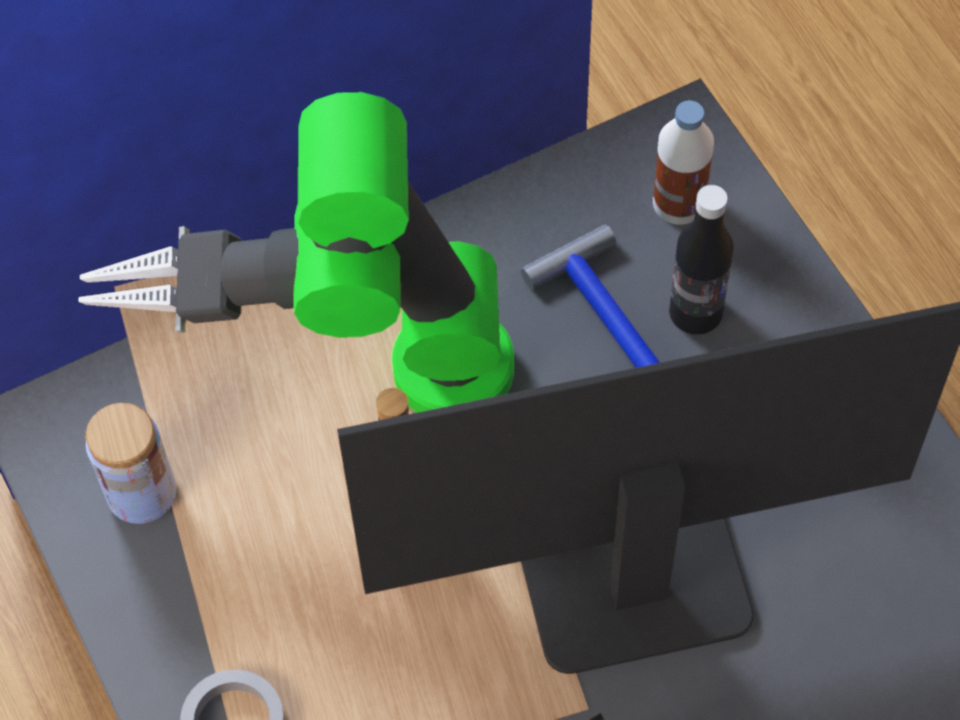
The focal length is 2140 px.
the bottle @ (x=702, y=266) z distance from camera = 2.2 m
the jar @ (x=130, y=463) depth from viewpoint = 2.1 m
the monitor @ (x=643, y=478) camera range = 2.0 m
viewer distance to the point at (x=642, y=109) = 2.5 m
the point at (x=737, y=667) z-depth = 2.2 m
